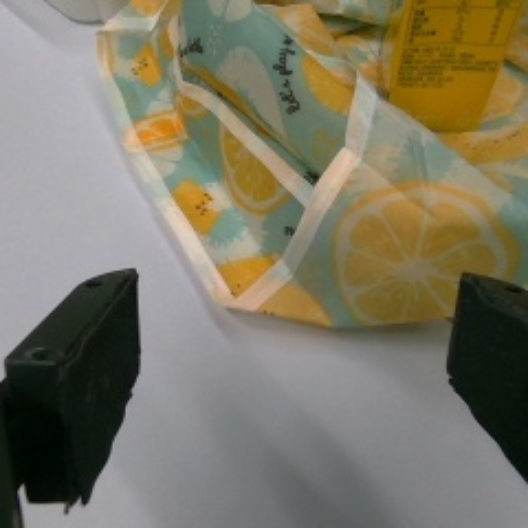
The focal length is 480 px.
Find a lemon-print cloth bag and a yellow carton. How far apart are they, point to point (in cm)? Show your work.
Lemon-print cloth bag: at (335, 207), depth ~ 14.1 cm
Yellow carton: at (454, 31), depth ~ 17.7 cm
Difference in the image plane ~ 8.6 cm
Depth difference = 17.7 - 14.1 = 3.6 cm
Straight-line distance = sqrt(difference in the image plane**2 + depth difference**2) = sqrt(8.6**2 + 3.6**2) = 9.3 cm
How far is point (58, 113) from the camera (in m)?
0.23
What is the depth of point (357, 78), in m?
0.14
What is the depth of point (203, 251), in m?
0.17
